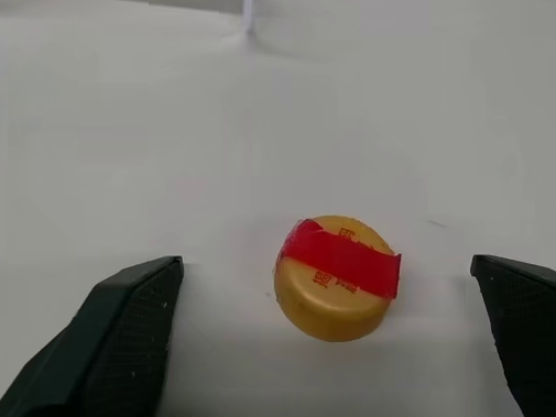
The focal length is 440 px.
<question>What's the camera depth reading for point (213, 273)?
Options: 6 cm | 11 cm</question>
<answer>11 cm</answer>
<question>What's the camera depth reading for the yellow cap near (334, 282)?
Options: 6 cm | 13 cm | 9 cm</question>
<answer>9 cm</answer>
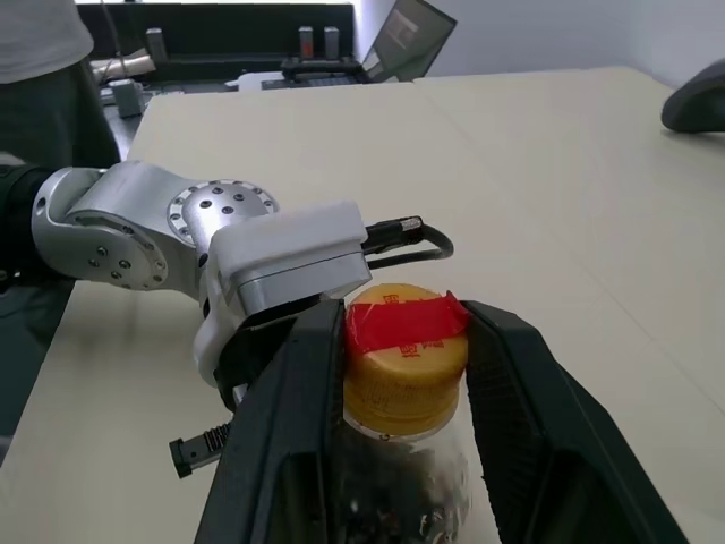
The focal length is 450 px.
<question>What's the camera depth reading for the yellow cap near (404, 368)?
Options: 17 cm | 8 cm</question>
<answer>8 cm</answer>
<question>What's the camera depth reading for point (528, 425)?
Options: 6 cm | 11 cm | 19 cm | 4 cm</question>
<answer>6 cm</answer>
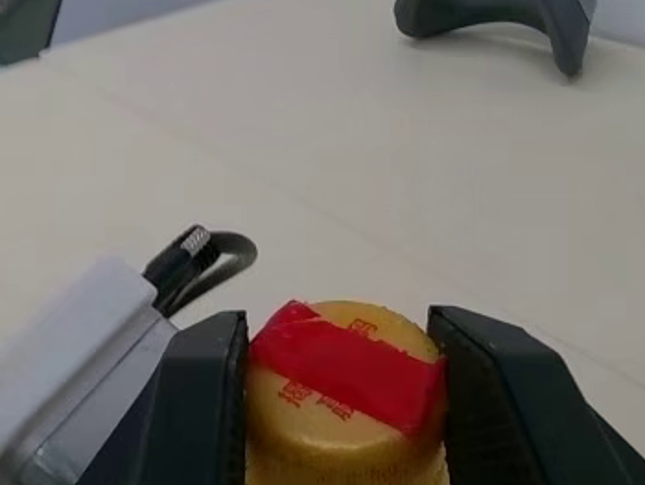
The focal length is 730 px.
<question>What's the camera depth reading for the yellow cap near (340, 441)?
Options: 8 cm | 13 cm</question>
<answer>8 cm</answer>
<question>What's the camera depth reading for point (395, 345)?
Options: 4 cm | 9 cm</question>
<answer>9 cm</answer>
